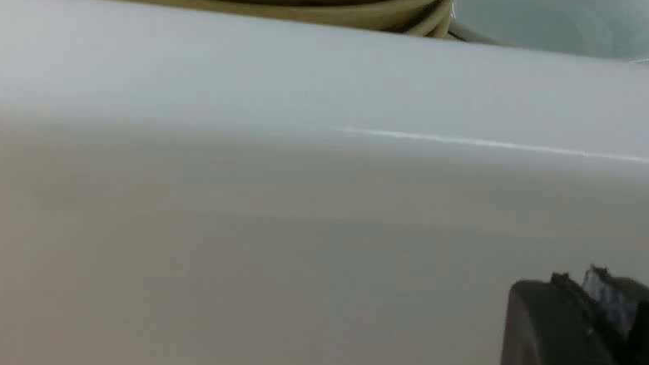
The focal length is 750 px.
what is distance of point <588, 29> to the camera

33.0cm

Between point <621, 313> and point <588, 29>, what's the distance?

25.2cm

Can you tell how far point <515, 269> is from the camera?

14.5cm

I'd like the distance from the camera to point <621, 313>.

10.5cm

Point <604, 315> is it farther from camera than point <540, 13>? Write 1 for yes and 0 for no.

0

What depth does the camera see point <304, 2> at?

18.1cm

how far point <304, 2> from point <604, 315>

10.7cm

